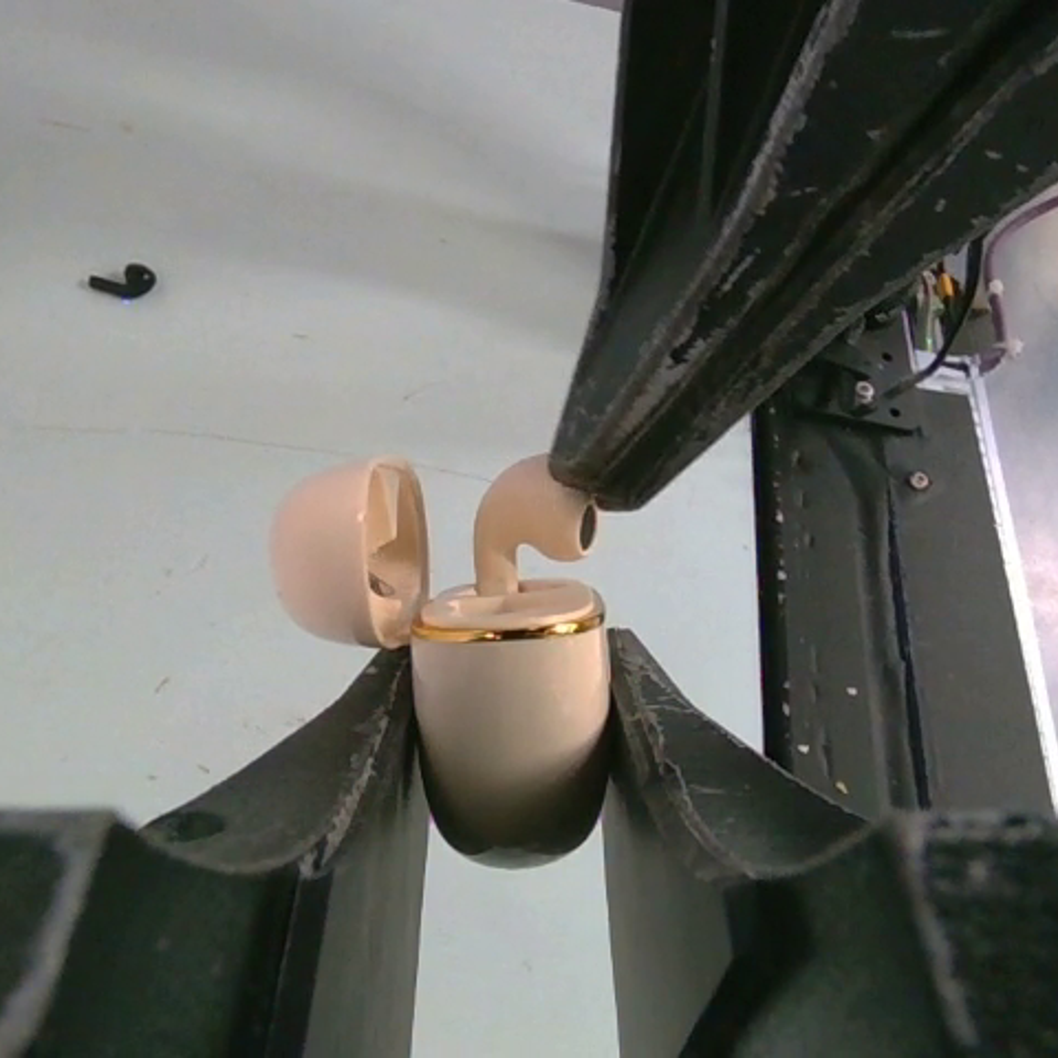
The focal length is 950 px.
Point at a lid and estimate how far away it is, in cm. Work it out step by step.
Position in the image: (349, 545)
Endpoints: (349, 466), (349, 642)
Size in pixels = 642 - 466 = 176 px
Actual size: about 1.9 cm
Distance from the camera = focal length * actual size / size in pixels = 950 * 1.9 / 176 = 10.3 cm
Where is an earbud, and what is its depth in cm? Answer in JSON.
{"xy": [536, 512], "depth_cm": 13.5}
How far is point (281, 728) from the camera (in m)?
0.36
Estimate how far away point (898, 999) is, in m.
0.03
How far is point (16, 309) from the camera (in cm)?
44.3
